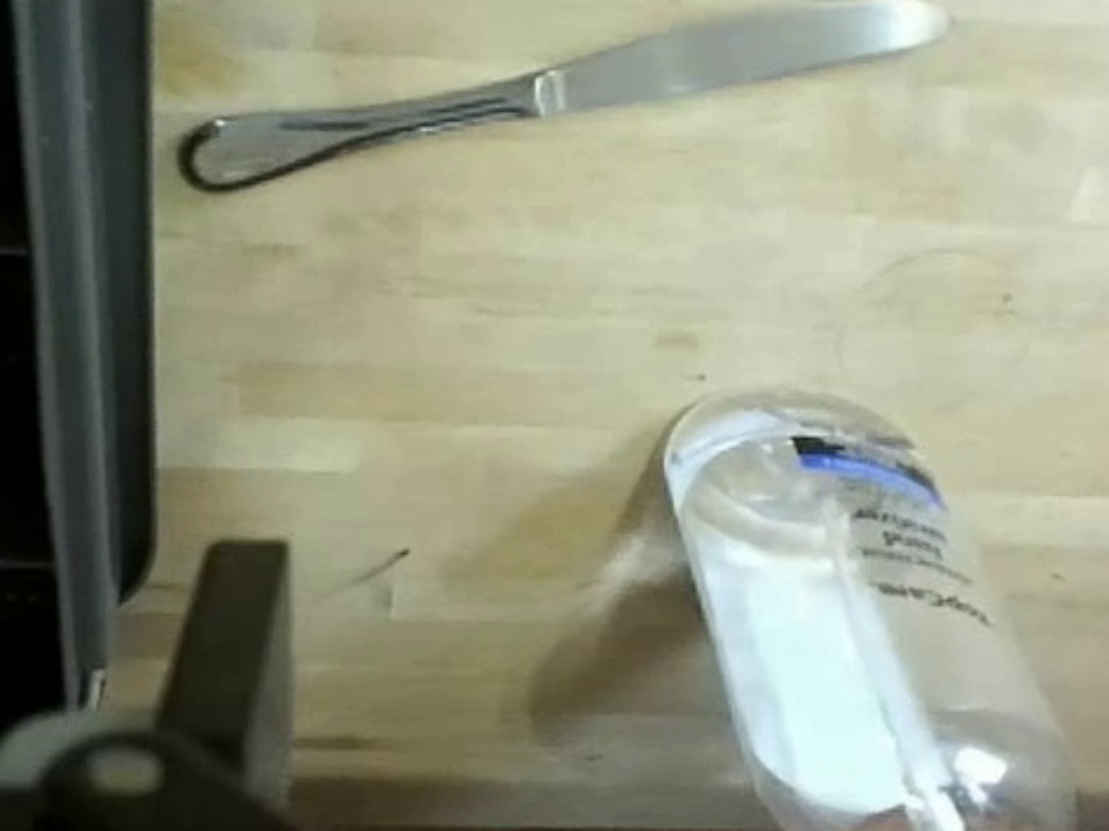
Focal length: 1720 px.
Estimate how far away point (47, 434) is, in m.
0.43
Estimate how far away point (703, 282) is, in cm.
59.7
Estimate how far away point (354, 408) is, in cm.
62.3
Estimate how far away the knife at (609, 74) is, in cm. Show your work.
Real size ≈ 24.8 cm
Endpoints: (181, 162), (937, 8)
Size in the image = √((937 − 181)² + (162 − 8)²) = 772 px
Depth = focal length × real size ÷ size in the image = 1720 × 24.8 ÷ 772 = 55.3 cm
